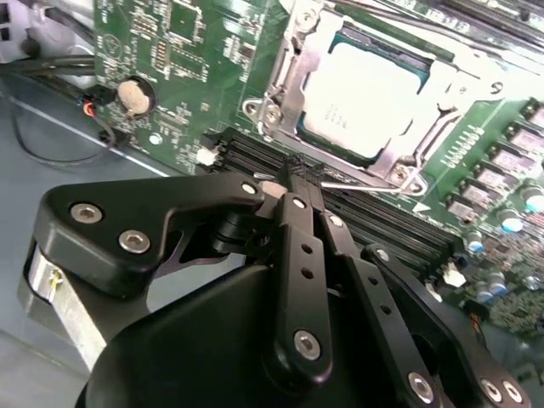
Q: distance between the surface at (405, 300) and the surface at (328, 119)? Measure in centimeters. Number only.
8.9
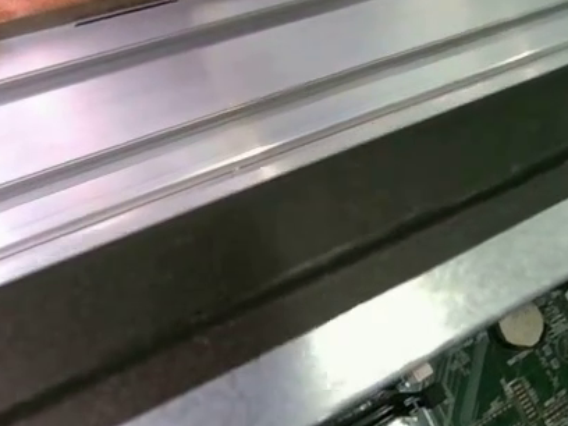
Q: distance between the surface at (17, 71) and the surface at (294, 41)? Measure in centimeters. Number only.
11.4
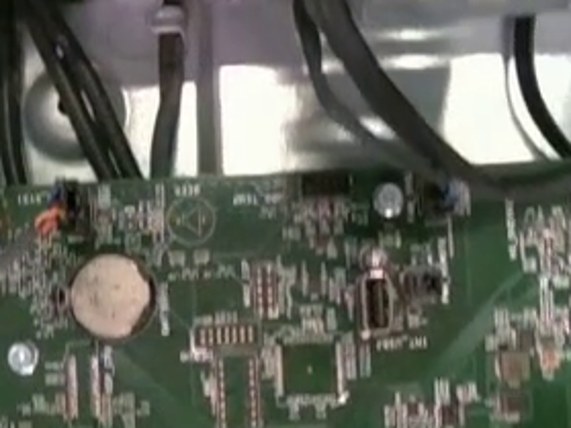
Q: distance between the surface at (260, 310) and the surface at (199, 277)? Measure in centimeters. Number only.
1.8
